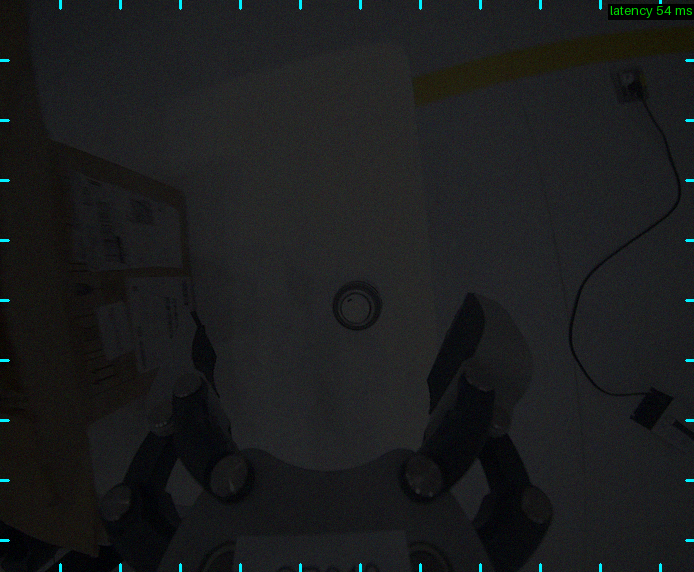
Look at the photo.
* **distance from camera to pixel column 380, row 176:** 31.0 centimeters
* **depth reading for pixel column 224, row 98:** 33.2 centimeters
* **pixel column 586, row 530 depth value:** 76.3 centimeters
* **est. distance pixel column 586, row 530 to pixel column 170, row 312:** 140.0 centimeters
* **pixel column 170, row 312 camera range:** 31.3 centimeters
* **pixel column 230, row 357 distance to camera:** 35.5 centimeters
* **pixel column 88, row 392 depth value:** 21.1 centimeters
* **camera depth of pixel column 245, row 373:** 35.3 centimeters
